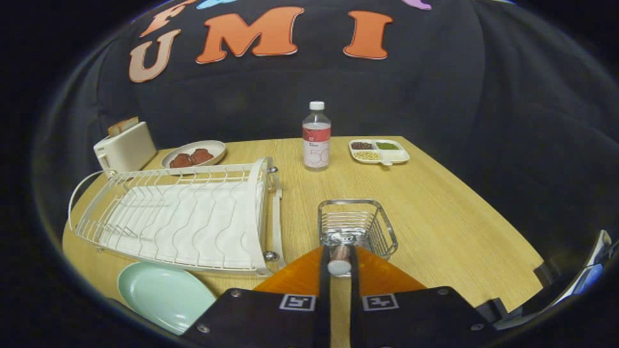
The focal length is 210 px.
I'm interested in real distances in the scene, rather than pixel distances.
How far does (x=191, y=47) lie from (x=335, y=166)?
2.355 ft

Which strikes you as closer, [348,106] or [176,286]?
[176,286]

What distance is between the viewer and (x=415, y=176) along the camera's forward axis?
46.3 cm

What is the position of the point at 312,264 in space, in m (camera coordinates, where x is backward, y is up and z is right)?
(-0.112, -0.060, 0.000)

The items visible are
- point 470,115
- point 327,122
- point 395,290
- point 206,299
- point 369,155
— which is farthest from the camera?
point 470,115

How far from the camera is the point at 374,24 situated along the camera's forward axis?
0.53m

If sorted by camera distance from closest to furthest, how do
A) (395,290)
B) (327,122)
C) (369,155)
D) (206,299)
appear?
(395,290), (206,299), (327,122), (369,155)

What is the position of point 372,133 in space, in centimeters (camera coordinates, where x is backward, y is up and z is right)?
(-76.9, 18.0, 23.9)

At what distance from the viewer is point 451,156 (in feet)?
2.64

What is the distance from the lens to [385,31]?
54.3 cm

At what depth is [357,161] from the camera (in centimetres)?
54.0

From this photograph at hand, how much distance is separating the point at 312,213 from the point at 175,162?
0.44 meters

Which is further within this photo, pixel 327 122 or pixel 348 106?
pixel 348 106

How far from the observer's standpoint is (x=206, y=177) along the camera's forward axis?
0.46 metres

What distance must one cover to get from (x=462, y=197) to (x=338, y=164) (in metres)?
0.32

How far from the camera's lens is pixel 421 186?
0.42 metres

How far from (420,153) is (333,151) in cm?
27.9

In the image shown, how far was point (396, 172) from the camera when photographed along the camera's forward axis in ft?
1.59

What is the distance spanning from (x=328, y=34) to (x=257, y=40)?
0.24m

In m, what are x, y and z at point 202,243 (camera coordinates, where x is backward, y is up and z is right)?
(-0.277, -0.120, -0.168)

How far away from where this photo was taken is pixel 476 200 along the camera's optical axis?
35.3 centimetres

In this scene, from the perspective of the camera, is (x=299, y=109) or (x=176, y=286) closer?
(x=176, y=286)

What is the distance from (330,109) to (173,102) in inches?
24.29
